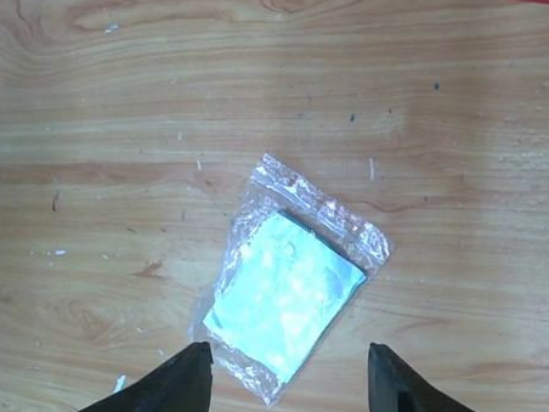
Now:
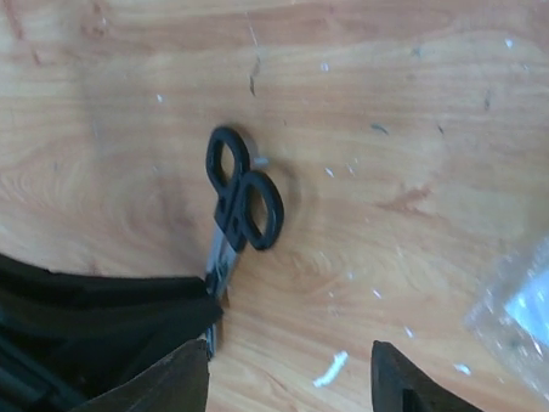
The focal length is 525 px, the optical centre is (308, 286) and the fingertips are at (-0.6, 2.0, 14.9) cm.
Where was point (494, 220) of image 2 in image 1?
[195, 276]
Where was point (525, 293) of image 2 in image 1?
[211, 312]
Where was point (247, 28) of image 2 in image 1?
[50, 173]
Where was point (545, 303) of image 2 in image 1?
[221, 316]
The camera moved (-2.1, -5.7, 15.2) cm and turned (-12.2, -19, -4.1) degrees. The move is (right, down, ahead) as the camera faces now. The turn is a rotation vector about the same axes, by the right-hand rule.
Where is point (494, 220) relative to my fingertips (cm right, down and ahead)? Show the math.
In image 1: (195, 276)
Lens distortion: small
Without the rotation = (195, 276) rotated by (12.2, 19, 4.1) degrees = (376, 160)
Disparity in x = 376 - 494 = -118 px
Pixels from centre = 376 - 308 = 68 px
Depth = (focal length * move right - pixels from centre * move ahead) / disparity = (525 * (-2.1) - 68 * 15.2) / (-118) = (-1102.5 - 1033.6) / (-118) = -2136.1 / (-118) = 18.1 cm
Right of the camera = (x - centre x) * depth / focal length = (494 - 308) * 18.1 / 525 = 6.4 cm
Down from the camera = (y - centre y) * depth / focal length = (220 - 286) * 18.1 / 525 = -2.3 cm
From the fingertips = (right, down, depth) - fingertips = (6.4, -2.3, 18.1) - (-0.6, 2.0, 14.9) = (7.0, -4.3, 3.2) cm
Between the fingers? no
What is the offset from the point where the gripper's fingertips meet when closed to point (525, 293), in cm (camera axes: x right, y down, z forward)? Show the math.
In image 1: (211, 312)
Lens distortion: small
Without the rotation = (211, 312) rotated by (12.2, 19, 4.1) degrees = (390, 198)
Disparity in x = 390 - 525 = -135 px
Pixels from centre = 390 - 308 = 82 px
Depth = (focal length * move right - pixels from centre * move ahead) / disparity = (525 * (-2.1) - 82 * 15.2) / (-135) = (-1102.5 - 1246.4) / (-135) = -2348.9 / (-135) = 17.4 cm
Right of the camera = (x - centre x) * depth / focal length = (525 - 308) * 17.4 / 525 = 7.2 cm
Down from the camera = (y - centre y) * depth / focal length = (293 - 286) * 17.4 / 525 = 0.2 cm
From the fingertips = (right, down, depth) - fingertips = (7.2, 0.2, 17.4) - (-0.6, 2.0, 14.9) = (7.8, -1.8, 2.5) cm
Between the fingers? no
